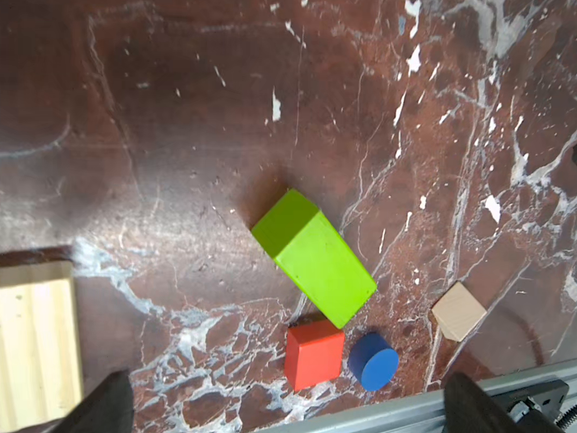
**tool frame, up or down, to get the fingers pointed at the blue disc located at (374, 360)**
down

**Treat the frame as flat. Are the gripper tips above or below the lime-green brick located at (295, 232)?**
below

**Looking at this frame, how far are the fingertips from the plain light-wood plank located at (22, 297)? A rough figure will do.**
0.11 m

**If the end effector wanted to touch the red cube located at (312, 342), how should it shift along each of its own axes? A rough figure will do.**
0.01 m right; 0.08 m down; 0.08 m forward

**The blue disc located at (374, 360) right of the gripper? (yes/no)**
yes

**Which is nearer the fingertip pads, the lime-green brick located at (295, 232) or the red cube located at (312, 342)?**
the lime-green brick

